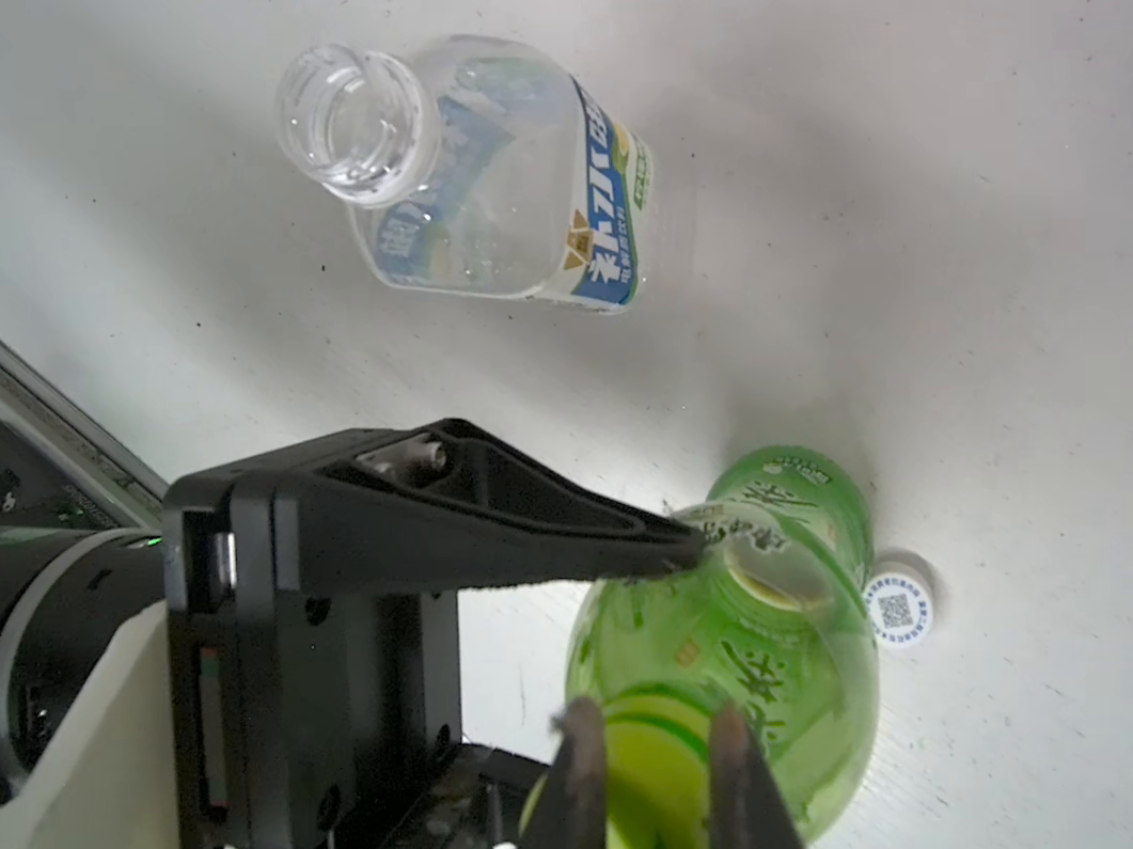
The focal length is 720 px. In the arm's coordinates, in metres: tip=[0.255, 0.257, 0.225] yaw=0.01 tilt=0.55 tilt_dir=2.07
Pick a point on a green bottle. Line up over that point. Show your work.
Green bottle: pixel (752, 632)
Spot straight below the gripper: (668, 724)
Error right in the image ≈ 0.006 m
Error up in the image ≈ 0.000 m
Image right, in the arm's axes = (cos(yaw), sin(yaw)) = (cos(0.01), sin(0.01)) = (1.000, 0.010)
Image up, in the arm's axes = (-sin(yaw), cos(yaw)) = (-0.010, 1.000)
Move = error right · image right + error up · image up = 0.006 · (1.000, 0.010) + 0.000 · (-0.010, 1.000) = (0.006, 0.000) m
Goal = tip + move = (0.255, 0.257) + (0.006, 0.000) = (0.261, 0.257) m
Length of the move = √(0.006² + 0.000²) = 0.006 m
Lined up to begin with (within 0.02 m)? 0.006 < 0.02, so yes
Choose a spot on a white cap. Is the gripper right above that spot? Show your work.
White cap: pixel (901, 583)
Spot straight below the gripper: (668, 724)
Error right in the image ≈ 0.043 m
Error up in the image ≈ -0.036 m (measured parallel to the ground, though from here the point appears above the landing spot)
Image right, in the arm's axes = (cos(yaw), sin(yaw)) = (cos(0.01), sin(0.01)) = (1.000, 0.010)
Image up, in the arm's axes = (-sin(yaw), cos(yaw)) = (-0.010, 1.000)
Move = error right · image right + error up · image up = 0.043 · (1.000, 0.010) + (-0.036) · (-0.010, 1.000) = (0.043, -0.036) m
Goal = tip + move = (0.255, 0.257) + (0.043, -0.036) = (0.298, 0.221) m
Length of the move = √(0.043² + (-0.036)²) = 0.056 m
Lined up (within 0.02 m)? 0.056 ≥ 0.02, so no
